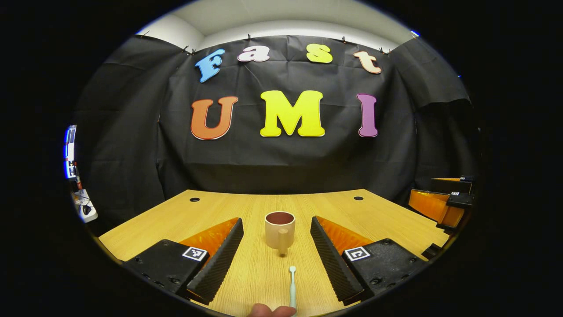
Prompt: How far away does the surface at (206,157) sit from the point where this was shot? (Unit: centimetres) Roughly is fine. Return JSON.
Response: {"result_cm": 68}

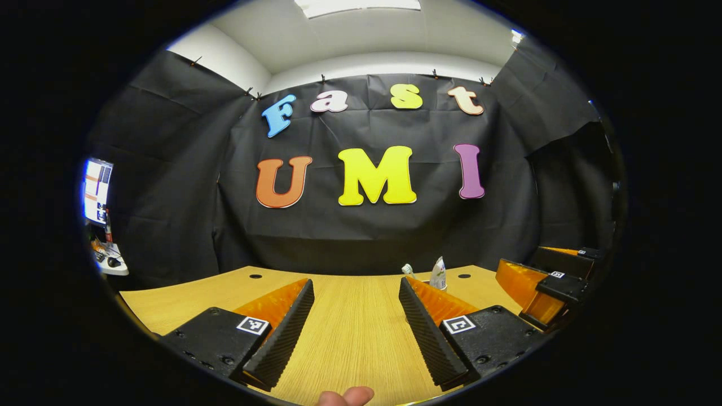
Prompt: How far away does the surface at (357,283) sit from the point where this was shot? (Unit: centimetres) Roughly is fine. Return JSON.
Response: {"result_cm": 56}

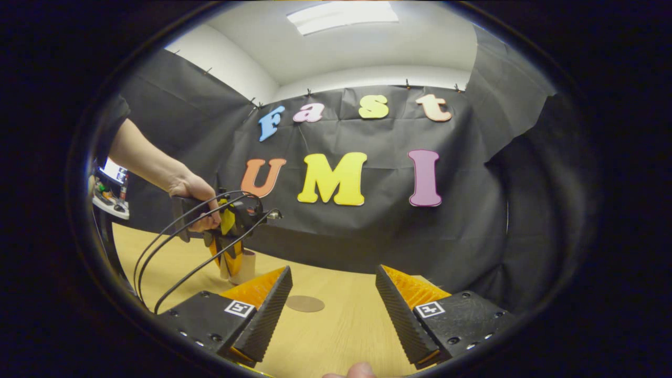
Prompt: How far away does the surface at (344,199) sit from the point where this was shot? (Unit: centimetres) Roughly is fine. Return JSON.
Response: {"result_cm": 84}

